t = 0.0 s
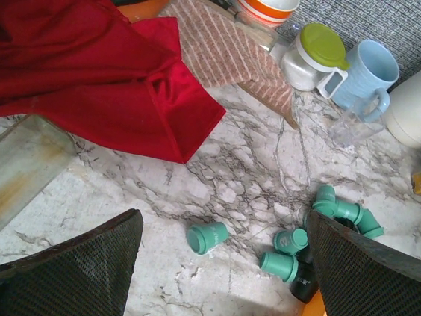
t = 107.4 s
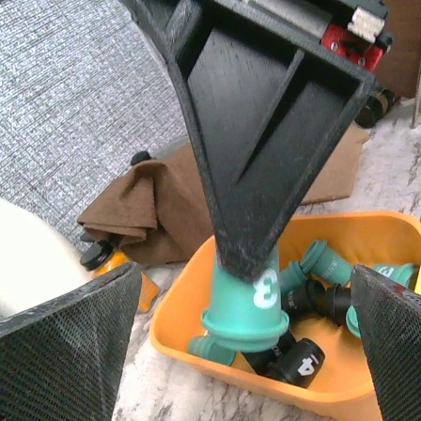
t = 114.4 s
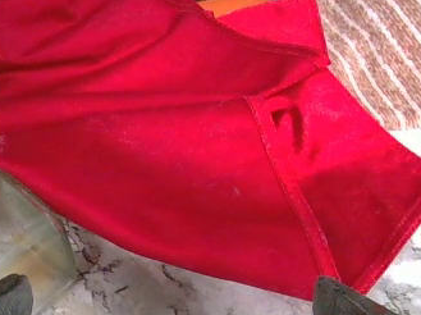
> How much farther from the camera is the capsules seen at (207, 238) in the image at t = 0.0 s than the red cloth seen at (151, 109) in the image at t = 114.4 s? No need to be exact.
10 centimetres
